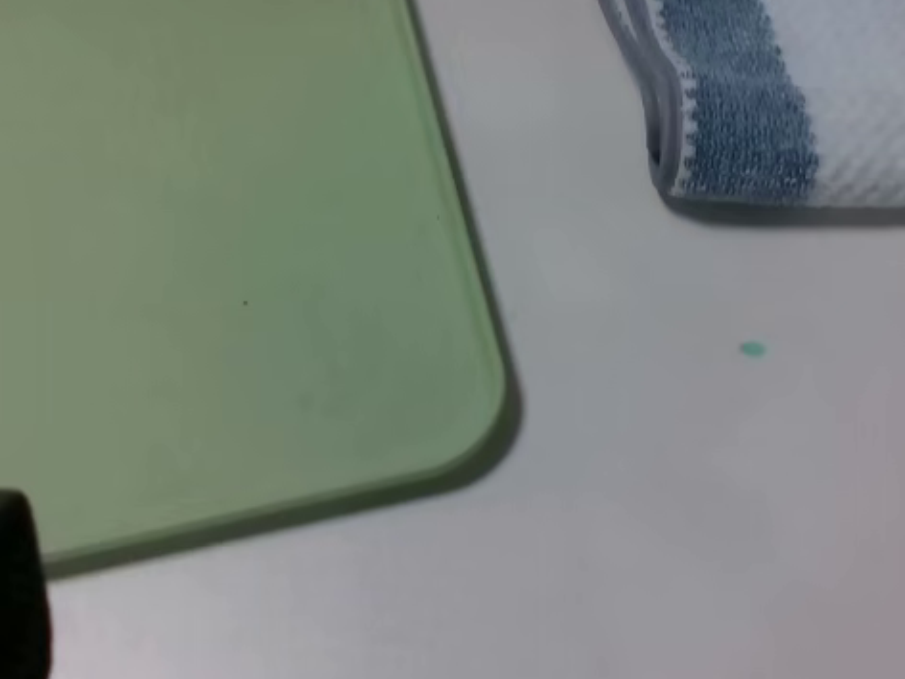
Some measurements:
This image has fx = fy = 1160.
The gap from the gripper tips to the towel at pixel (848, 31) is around 385 mm.
